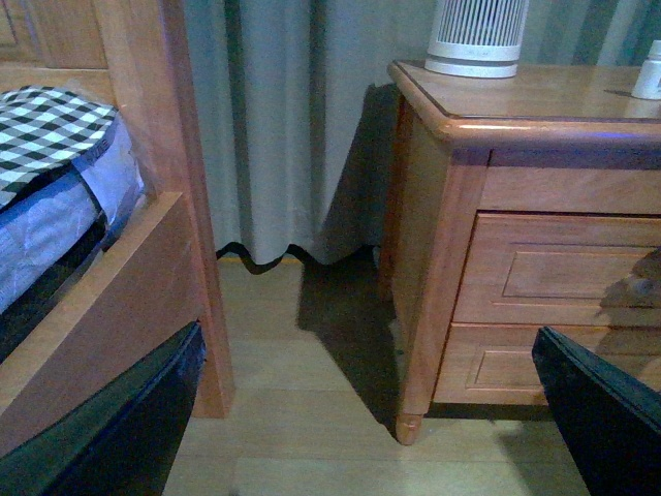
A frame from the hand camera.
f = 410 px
**From this vantage point, how far off is the bed at 62,176? Use centimetres. Leave out the unit.**
30.5

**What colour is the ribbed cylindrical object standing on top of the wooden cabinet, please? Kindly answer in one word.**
White

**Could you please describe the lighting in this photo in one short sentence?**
The lighting is fairly dim, with shadows on the floor and curtain.

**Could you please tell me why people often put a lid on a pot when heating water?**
To make it boil faster

**So how far away from us is point 66,121 in this picture? Use centimetres. Leave out the unit.**
34.2

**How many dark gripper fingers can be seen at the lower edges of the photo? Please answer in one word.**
Two

